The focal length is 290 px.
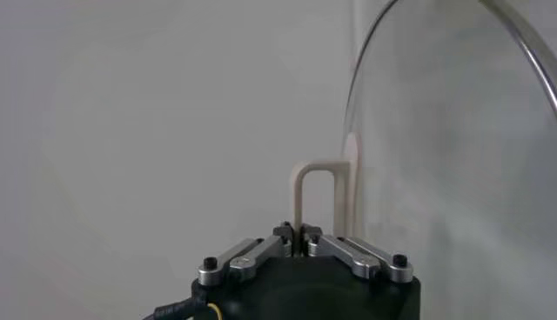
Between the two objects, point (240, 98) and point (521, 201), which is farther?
point (240, 98)

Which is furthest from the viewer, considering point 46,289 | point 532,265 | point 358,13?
point 46,289

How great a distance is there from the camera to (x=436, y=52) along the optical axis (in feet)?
0.730

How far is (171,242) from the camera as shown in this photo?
1.826 ft

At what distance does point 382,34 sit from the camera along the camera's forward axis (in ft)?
1.104

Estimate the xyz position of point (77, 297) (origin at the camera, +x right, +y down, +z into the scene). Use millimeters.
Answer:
(-414, 275, 576)

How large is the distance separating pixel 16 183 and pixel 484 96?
732 mm

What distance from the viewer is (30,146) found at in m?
0.526

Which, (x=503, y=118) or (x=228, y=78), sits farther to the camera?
(x=228, y=78)

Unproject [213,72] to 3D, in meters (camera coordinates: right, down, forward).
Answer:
(-0.121, -0.161, 0.509)

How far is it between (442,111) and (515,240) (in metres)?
0.104

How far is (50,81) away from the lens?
1.673 feet

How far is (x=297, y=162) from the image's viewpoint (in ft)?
1.731

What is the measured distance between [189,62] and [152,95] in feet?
0.295

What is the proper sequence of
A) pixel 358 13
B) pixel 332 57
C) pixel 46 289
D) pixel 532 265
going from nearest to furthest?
pixel 532 265, pixel 358 13, pixel 332 57, pixel 46 289

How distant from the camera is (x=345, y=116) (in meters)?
0.513

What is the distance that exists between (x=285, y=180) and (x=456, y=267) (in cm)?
34.2

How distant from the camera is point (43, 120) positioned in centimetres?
51.9

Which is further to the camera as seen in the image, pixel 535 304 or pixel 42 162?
pixel 42 162

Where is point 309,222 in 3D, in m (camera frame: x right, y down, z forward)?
(0.053, 0.113, 0.544)

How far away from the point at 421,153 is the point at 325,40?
0.317 m

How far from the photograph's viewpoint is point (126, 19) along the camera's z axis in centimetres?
49.8

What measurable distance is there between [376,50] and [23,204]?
0.682m
